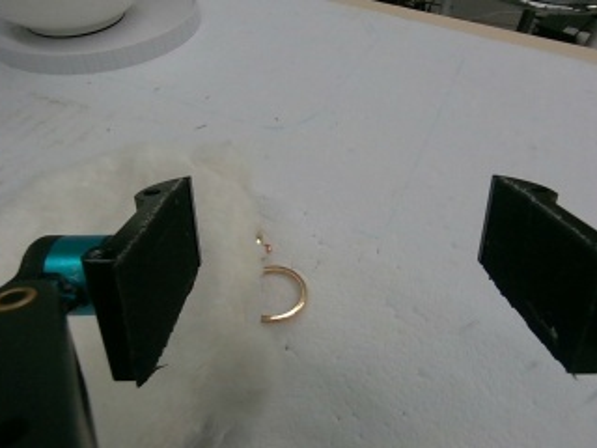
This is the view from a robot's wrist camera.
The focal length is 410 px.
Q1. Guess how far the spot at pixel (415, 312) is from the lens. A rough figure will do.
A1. The camera is 0.17 meters from the spot at pixel (415, 312).

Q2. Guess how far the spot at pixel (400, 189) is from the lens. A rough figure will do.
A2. The camera is 0.22 meters from the spot at pixel (400, 189).

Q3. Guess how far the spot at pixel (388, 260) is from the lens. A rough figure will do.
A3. The camera is 0.19 meters from the spot at pixel (388, 260).

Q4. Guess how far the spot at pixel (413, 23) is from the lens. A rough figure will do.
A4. The camera is 0.36 meters from the spot at pixel (413, 23).

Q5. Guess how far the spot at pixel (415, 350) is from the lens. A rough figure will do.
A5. The camera is 0.16 meters from the spot at pixel (415, 350).

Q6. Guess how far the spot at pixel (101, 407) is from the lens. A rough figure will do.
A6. The camera is 0.15 meters from the spot at pixel (101, 407).

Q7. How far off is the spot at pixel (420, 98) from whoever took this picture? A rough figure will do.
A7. I'd estimate 0.28 meters.

